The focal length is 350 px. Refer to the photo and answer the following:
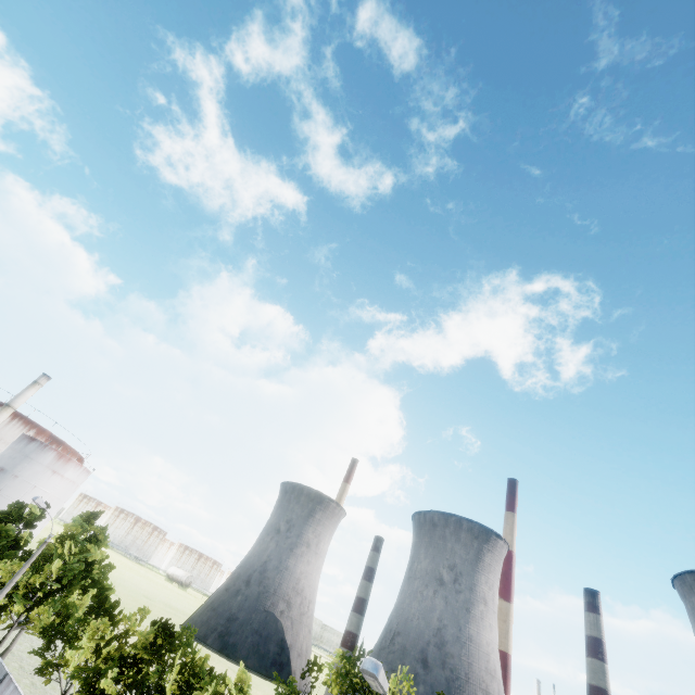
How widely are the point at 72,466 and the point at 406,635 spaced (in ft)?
237

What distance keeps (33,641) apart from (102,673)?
2765 centimetres

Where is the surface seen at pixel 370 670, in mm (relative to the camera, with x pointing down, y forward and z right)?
(7241, 7789, 523)

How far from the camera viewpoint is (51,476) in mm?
57438

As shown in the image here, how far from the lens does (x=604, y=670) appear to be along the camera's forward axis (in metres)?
64.6

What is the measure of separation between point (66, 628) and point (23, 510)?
18.2 m

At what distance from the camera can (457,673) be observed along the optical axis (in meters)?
65.1

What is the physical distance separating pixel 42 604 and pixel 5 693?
7.59 metres

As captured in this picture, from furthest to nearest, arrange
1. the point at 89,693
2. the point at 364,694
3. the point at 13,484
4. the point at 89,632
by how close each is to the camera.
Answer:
the point at 13,484 > the point at 89,632 > the point at 89,693 > the point at 364,694

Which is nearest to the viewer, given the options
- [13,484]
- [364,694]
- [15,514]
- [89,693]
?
[364,694]

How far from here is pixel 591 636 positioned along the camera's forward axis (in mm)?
68312

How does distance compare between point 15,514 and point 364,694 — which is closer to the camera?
point 364,694

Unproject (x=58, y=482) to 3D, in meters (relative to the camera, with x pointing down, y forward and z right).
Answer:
(22.61, 58.12, -48.41)

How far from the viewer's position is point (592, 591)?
240ft

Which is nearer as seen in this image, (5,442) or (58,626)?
(58,626)

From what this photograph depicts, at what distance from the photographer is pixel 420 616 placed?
242ft

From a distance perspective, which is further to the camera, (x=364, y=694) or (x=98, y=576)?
(x=98, y=576)

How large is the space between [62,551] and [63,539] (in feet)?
2.53

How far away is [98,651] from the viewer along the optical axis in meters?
19.3

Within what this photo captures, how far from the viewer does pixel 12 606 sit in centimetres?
2261

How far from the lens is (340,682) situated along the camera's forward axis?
42.7ft

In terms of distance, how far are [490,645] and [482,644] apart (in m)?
2.51

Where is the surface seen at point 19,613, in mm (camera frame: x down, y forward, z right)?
(17908, 23438, -22156)
